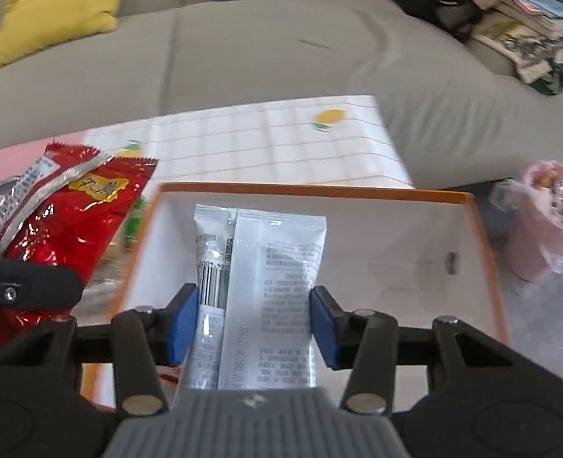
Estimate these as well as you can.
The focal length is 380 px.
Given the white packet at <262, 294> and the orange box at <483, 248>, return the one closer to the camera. The white packet.
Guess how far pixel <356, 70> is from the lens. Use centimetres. 68.4 cm.
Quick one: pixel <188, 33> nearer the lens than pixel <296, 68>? No.
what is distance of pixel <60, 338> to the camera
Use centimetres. 7.3 cm.
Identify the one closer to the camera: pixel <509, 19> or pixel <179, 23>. Pixel <509, 19>.
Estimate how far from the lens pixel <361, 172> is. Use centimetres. 51.1 cm.
